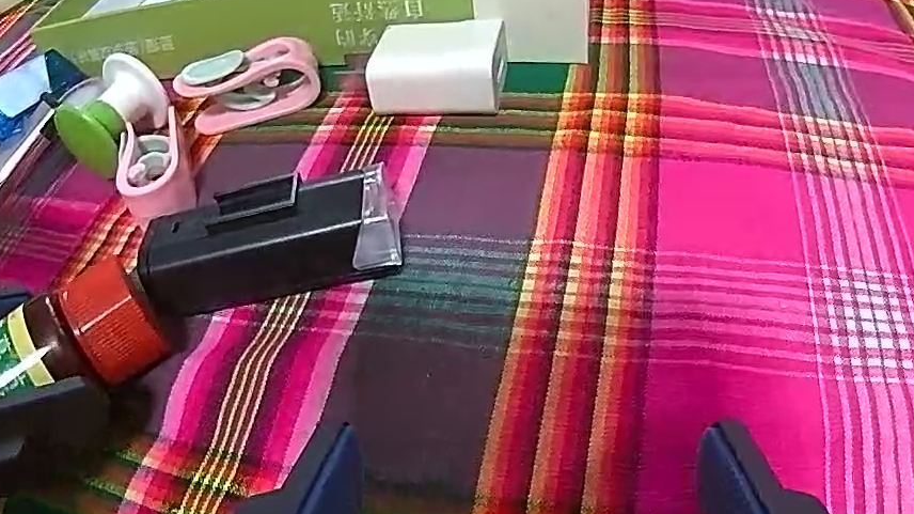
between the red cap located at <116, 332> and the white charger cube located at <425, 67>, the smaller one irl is the red cap.
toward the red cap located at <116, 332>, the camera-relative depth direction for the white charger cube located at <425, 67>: closer
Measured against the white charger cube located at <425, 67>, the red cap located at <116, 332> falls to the left in the image.
